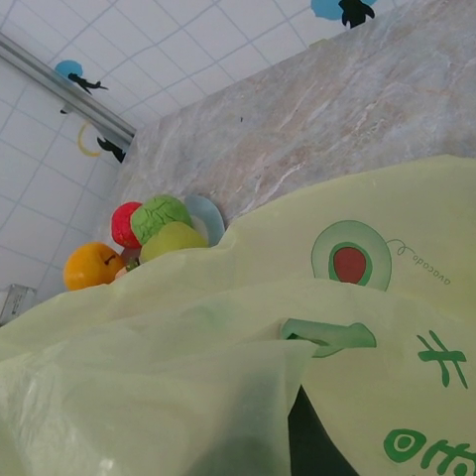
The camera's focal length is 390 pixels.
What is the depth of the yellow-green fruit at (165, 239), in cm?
41.8
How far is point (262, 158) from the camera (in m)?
0.47
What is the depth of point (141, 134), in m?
0.80
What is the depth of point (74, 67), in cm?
71.9
